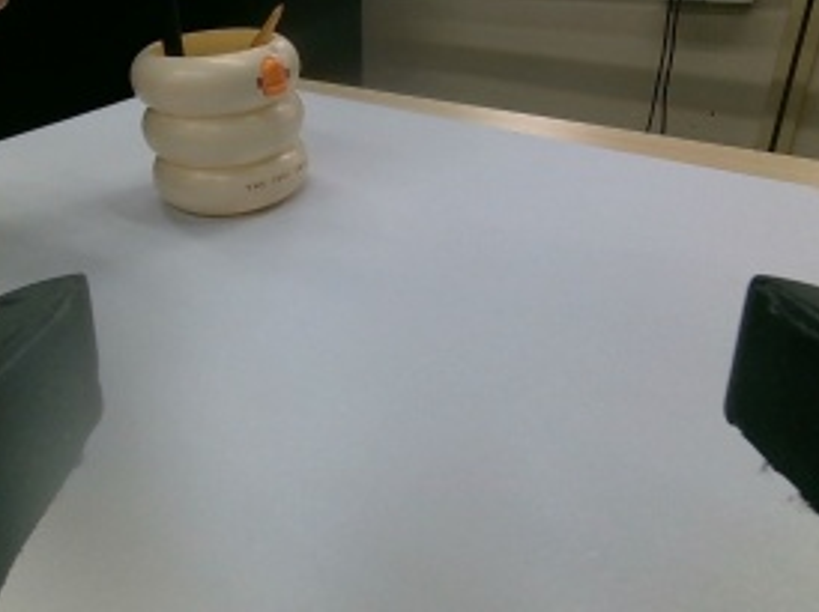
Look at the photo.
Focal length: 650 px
The real width of the cup at (222, 117) is roughly 0.098 m.
Measured from the camera, the cup at (222, 117) is 0.377 m away.
